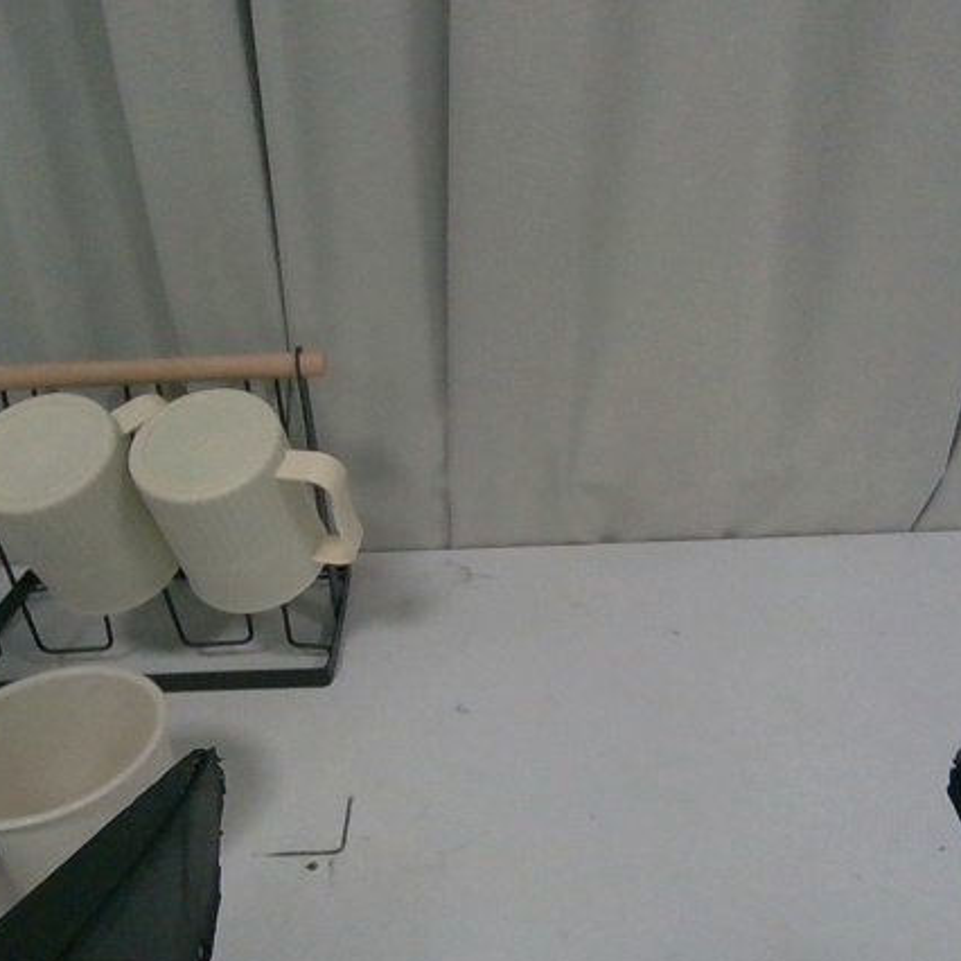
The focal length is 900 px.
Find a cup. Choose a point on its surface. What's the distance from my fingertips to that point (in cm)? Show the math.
Where the fingertips would meet: pixel (549, 754), depth ≈ 10.0 cm
Cup: pixel (224, 486), depth ≈ 41.8 cm
Ahead = object depth − fingertip depth = 41.8 − 10.0 = 31.8 cm
Right of the fingertips ≈ -12.6 cm
Down from the fingertips ≈ -5.3 cm
Distance = √(ahead² + right² + down²) = √(31.8² + (-12.6)² + (-5.3)²) = 34.6 cm
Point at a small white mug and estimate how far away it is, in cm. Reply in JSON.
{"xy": [30, 772], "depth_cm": 39.6}
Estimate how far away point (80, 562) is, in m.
0.45
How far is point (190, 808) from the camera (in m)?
0.09
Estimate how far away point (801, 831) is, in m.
0.42
